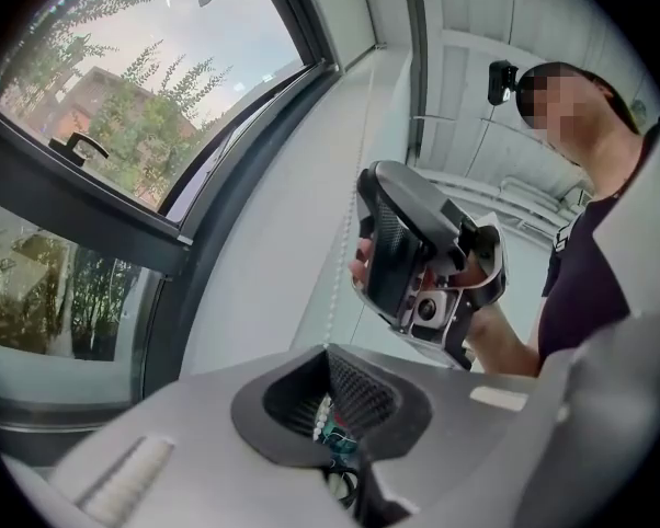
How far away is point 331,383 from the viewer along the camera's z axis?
0.306 feet

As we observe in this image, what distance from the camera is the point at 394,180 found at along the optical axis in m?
0.100

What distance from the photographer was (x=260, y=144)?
0.319m

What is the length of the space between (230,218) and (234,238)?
4.4 cm

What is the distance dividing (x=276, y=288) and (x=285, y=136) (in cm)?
38.2

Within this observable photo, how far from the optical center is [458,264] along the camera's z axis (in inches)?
4.64

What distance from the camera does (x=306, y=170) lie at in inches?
11.74

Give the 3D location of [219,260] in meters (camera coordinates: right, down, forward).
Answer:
(-0.222, -0.008, 0.297)

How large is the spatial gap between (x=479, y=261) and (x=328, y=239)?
182 mm

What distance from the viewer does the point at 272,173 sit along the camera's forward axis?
0.329 m

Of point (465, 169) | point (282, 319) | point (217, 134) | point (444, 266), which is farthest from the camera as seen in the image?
point (465, 169)

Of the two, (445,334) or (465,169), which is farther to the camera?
(465,169)

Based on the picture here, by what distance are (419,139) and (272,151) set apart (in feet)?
5.951

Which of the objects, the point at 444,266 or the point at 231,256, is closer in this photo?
the point at 444,266

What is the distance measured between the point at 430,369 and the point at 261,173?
42.4 centimetres

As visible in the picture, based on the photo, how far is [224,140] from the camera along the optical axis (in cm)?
36.2

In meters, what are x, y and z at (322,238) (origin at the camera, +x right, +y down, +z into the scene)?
(-0.010, -0.038, 0.241)

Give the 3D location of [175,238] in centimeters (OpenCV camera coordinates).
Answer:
(-29.1, -5.0, 24.2)

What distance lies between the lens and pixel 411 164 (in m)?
1.431

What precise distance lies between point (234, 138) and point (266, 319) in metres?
0.487

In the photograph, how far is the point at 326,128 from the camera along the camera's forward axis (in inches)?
12.93

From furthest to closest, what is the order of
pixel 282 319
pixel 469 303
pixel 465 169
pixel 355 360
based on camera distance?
pixel 465 169 → pixel 282 319 → pixel 469 303 → pixel 355 360

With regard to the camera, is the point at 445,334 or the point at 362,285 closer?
the point at 445,334
